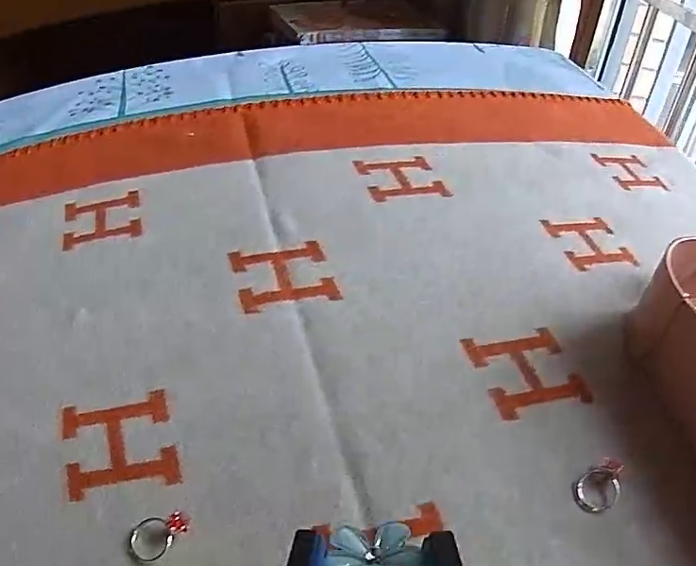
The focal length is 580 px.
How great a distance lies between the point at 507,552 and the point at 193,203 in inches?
9.53

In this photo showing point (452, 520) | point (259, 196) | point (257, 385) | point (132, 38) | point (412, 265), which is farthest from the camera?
point (132, 38)

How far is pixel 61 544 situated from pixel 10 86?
1176mm

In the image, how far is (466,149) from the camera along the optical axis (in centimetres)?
37.6

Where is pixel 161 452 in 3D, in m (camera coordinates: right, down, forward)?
(-0.072, 0.062, 0.207)

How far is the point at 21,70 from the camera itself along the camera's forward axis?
1.03 meters

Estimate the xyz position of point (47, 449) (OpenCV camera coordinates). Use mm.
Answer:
(-121, 61, 203)

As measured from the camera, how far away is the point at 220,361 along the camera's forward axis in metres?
0.24

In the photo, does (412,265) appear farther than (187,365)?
Yes

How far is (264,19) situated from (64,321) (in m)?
0.96

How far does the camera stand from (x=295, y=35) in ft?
2.68

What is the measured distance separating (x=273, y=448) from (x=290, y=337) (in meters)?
0.06

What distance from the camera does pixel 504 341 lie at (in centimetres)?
25.6

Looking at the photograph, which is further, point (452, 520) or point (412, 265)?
point (412, 265)

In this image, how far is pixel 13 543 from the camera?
17.3 centimetres

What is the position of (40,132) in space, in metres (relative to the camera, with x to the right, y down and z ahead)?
(-0.232, -0.125, 0.392)

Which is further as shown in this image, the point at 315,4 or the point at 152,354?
the point at 315,4

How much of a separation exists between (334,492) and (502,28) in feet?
2.39

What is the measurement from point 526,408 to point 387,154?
19.6 centimetres

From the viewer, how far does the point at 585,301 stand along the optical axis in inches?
10.99

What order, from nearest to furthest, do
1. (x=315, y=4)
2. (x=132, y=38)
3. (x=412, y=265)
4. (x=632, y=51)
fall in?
(x=412, y=265), (x=632, y=51), (x=315, y=4), (x=132, y=38)

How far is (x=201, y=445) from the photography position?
210 millimetres

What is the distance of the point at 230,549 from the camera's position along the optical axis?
0.18m
